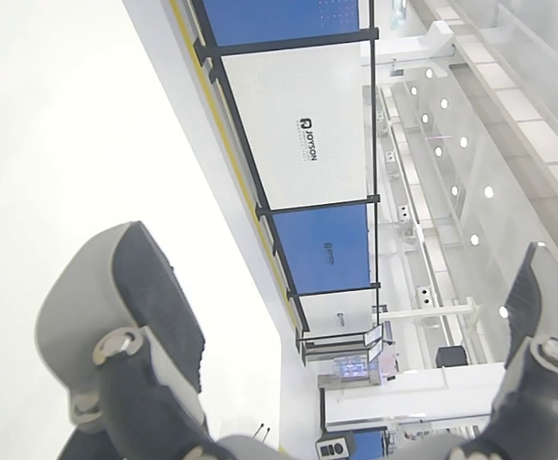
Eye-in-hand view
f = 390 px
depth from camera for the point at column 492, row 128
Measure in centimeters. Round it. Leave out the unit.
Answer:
422
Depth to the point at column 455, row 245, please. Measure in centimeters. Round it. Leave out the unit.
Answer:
514
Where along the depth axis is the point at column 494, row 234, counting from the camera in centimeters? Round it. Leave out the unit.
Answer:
422
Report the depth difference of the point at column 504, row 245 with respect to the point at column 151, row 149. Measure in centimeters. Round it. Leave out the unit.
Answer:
361
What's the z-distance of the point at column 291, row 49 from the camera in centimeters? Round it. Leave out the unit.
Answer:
207
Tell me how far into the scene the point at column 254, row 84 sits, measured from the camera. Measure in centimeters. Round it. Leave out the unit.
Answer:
224
